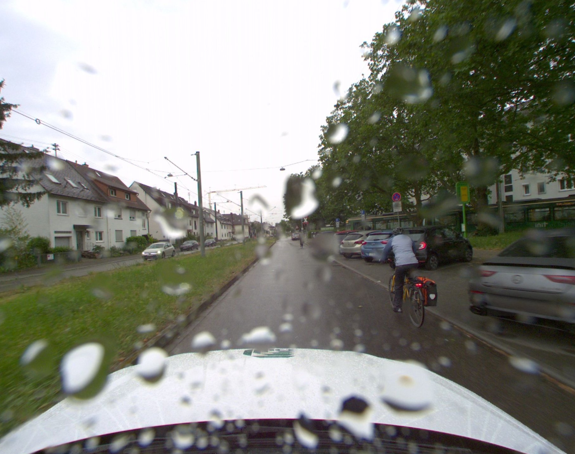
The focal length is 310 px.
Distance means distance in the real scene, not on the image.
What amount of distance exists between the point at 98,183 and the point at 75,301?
122 feet

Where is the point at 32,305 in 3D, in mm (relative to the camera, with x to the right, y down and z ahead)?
(-5415, 1645, 6047)

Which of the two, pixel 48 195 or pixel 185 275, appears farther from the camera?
pixel 48 195

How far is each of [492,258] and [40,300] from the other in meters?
8.35

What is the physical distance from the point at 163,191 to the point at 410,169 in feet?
172

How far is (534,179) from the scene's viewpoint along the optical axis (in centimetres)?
4002

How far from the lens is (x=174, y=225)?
58.5 m

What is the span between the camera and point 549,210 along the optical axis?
99.1 feet

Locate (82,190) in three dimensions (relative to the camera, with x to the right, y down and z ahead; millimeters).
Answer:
(-22954, -4041, 32542)

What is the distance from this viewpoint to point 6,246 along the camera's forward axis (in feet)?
62.5

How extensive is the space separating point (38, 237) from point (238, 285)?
25.4m

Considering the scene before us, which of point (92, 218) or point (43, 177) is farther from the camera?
point (92, 218)

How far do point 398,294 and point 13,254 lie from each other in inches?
979

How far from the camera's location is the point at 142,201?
54.1 m

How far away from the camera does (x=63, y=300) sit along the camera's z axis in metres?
6.05

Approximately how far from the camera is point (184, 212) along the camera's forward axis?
6520 cm

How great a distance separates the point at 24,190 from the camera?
69.8 ft

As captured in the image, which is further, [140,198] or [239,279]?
[140,198]

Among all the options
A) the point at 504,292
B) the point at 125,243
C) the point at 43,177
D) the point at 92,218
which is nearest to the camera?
the point at 504,292

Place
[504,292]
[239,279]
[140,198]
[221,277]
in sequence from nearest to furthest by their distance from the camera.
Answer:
[504,292] → [221,277] → [239,279] → [140,198]

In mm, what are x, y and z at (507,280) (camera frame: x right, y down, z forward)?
(2981, 729, 4440)

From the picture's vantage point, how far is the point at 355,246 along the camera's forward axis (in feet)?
54.9

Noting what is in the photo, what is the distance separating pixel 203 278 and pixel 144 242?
35174 millimetres
